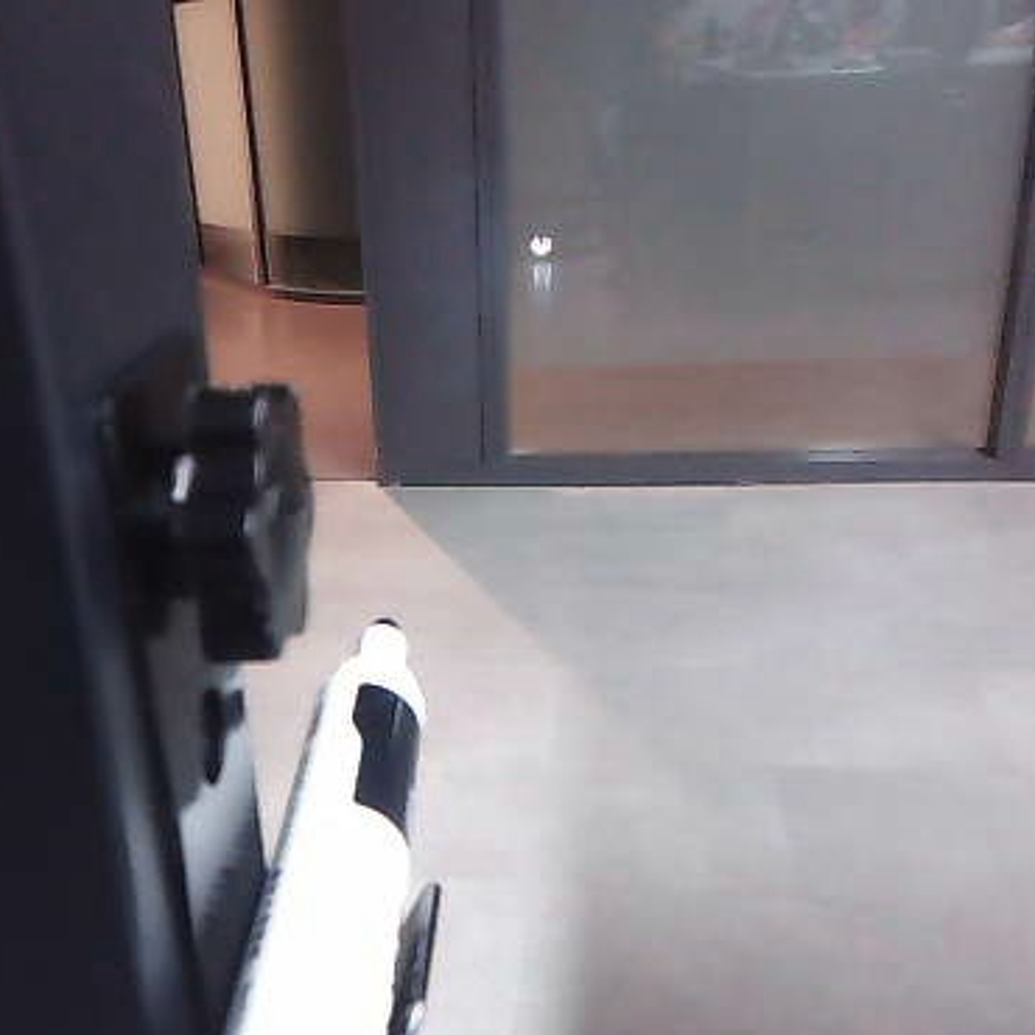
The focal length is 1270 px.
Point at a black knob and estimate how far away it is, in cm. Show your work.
Position in the image: (239, 490)
Edges: (240, 390), (240, 658)
Span in pixels = 658 - 390 = 268 px
Real span ~ 2.1 cm
Distance = focal length * real span / span in pixels = 1270 * 2.1 / 268 = 10.0 cm
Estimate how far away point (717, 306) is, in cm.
273.3
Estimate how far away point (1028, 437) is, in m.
2.740
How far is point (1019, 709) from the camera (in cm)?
196.9
